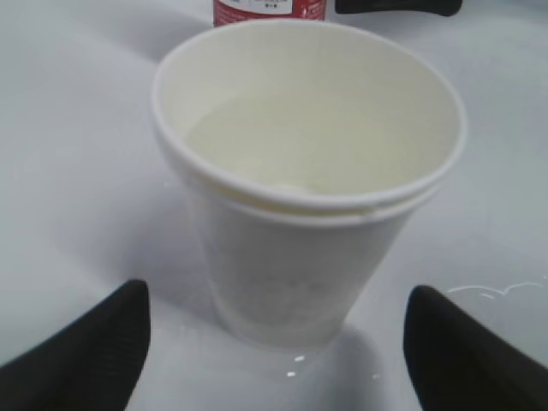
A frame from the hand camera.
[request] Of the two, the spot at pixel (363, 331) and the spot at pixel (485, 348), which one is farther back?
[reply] the spot at pixel (363, 331)
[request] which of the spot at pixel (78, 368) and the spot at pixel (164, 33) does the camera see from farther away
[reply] the spot at pixel (164, 33)
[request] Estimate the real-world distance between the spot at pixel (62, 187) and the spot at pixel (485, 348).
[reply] 0.164 m
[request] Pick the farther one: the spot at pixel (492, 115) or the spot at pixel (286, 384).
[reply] the spot at pixel (492, 115)
